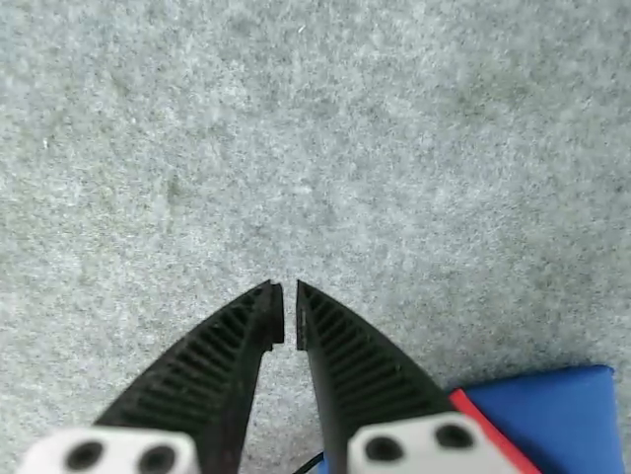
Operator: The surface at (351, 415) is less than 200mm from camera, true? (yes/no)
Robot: Yes
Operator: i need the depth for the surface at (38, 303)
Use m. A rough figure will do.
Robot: 0.23
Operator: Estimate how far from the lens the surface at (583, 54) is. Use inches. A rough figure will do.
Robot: 6
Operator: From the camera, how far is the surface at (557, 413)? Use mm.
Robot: 226
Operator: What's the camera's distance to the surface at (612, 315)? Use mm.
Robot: 213
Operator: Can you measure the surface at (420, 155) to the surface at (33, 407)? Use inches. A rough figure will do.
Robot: 10
